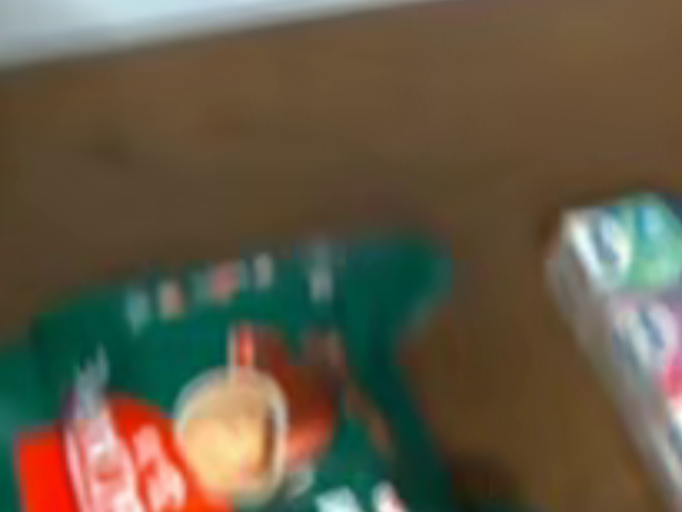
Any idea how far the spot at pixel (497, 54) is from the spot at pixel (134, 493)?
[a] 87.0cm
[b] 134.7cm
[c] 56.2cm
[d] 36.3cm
[d] 36.3cm
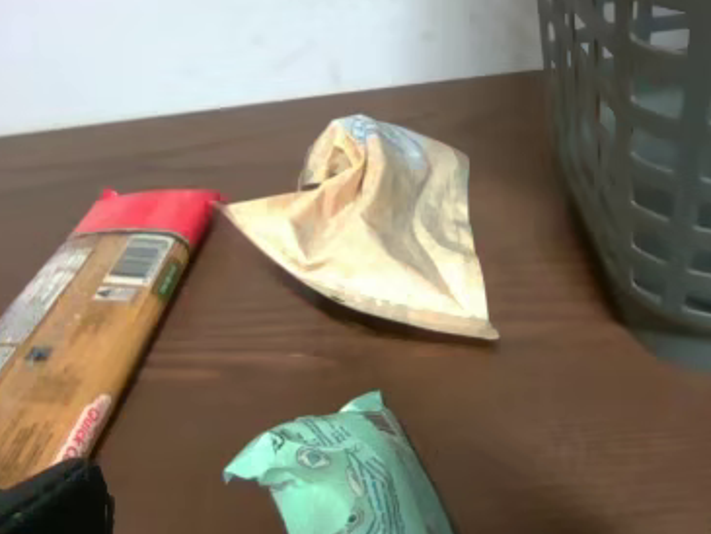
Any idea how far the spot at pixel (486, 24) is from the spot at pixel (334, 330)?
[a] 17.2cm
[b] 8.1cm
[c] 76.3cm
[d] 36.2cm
[d] 36.2cm
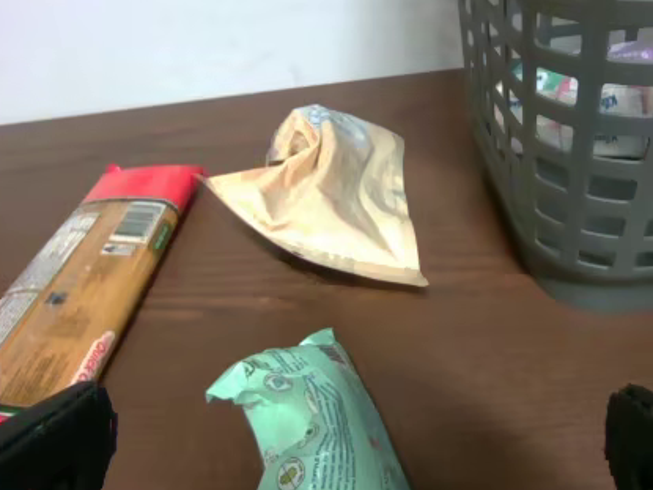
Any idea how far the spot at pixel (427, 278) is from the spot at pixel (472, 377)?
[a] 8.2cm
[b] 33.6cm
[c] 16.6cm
[a] 8.2cm
